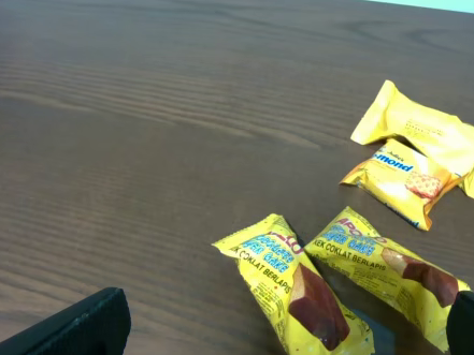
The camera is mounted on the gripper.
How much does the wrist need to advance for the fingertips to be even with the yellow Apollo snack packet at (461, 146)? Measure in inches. around 7.6 inches
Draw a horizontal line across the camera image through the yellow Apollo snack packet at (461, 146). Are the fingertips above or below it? below
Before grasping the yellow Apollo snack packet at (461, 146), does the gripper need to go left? no
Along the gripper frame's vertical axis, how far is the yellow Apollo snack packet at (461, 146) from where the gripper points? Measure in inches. down by 0.9 inches
